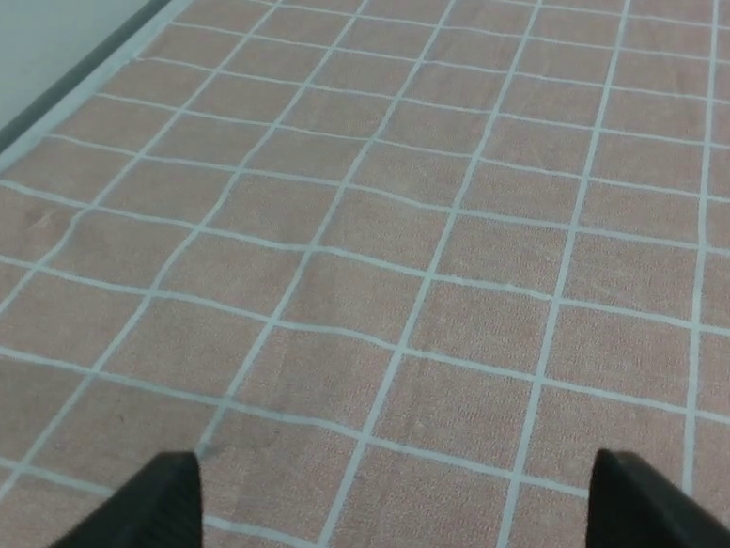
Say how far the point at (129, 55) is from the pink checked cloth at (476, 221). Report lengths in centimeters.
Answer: about 22.0 centimeters
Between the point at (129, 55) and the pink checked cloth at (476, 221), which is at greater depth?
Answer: the point at (129, 55)
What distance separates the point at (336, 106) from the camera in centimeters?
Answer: about 40.6 centimeters
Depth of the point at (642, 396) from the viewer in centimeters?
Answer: about 27.2 centimeters
